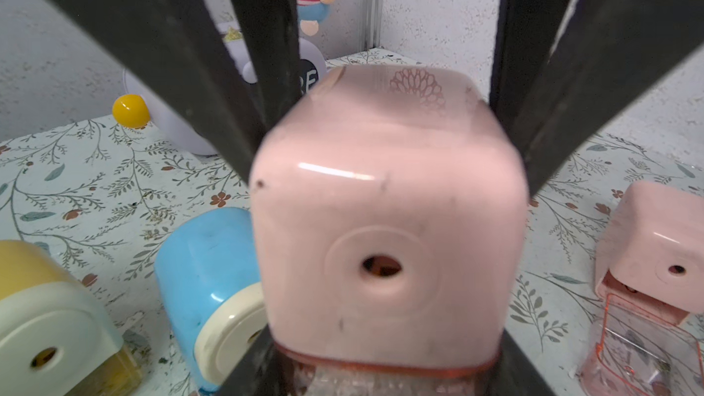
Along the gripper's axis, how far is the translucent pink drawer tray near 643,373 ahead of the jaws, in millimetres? 73 mm
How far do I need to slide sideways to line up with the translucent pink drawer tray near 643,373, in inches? right by 6.6 in
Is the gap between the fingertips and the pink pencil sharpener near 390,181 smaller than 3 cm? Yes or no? no
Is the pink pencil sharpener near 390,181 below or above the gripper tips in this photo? above
